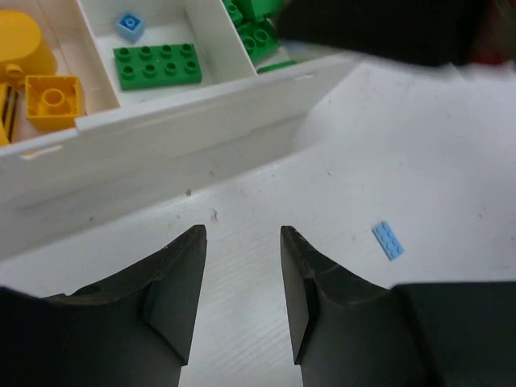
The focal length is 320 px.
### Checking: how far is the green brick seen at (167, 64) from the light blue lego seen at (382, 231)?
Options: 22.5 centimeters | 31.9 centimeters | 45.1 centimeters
22.5 centimeters

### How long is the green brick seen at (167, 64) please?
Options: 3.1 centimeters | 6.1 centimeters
6.1 centimeters

